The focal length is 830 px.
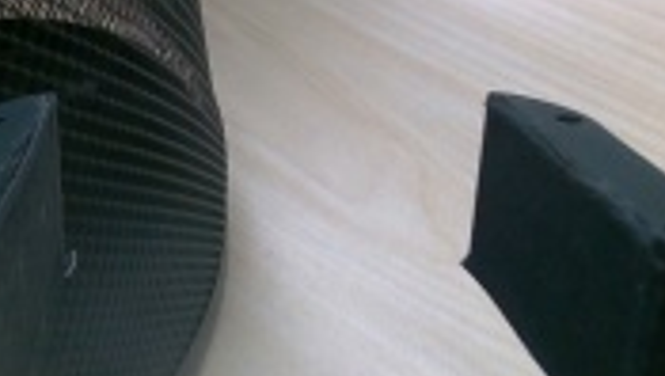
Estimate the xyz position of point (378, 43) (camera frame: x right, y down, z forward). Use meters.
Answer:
(0.015, -0.051, 0.293)

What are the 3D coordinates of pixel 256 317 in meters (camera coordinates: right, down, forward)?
(-0.022, 0.035, 0.233)

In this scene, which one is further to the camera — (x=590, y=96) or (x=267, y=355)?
(x=590, y=96)

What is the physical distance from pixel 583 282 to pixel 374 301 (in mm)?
151

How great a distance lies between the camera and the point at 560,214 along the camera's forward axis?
0.290ft

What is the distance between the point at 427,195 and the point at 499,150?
0.15 m

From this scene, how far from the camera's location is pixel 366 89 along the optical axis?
0.923 feet

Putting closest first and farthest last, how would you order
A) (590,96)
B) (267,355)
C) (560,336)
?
1. (560,336)
2. (267,355)
3. (590,96)

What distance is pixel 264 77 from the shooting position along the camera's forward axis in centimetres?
28.7

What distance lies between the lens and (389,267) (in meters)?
0.24

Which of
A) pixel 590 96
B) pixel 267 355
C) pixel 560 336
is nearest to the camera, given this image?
pixel 560 336

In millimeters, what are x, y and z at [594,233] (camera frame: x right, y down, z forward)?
(24, 4, 83)

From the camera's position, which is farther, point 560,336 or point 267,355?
point 267,355

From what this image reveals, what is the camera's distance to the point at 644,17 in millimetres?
294

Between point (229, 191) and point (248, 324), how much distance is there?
0.04 meters

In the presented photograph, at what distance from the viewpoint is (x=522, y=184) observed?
0.10 metres

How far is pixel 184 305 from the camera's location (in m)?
0.21

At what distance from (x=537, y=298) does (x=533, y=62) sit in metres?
0.20

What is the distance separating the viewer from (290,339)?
0.23m

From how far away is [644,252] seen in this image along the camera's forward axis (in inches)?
3.01

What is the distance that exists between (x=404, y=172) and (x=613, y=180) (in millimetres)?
175
